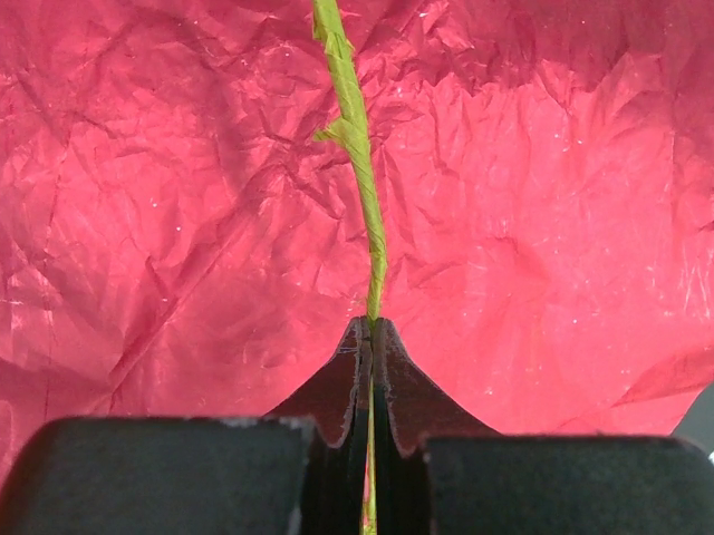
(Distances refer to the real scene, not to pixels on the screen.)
What distance is there between the spot at pixel (256, 206) and the spot at pixel (339, 411)? Answer in a sentence.
A straight line from the spot at pixel (256, 206) to the spot at pixel (339, 411) would be 13.9 cm long.
Estimate the distance between the camera and the spot at pixel (90, 322). Answer in a sentence.
The distance from the camera to the spot at pixel (90, 322) is 18.5 cm.
Can you measure the spot at pixel (90, 322) to the spot at pixel (339, 310)? Answer in a sentence.
In the real scene, the spot at pixel (90, 322) and the spot at pixel (339, 310) are separated by 9.8 cm, point to point.
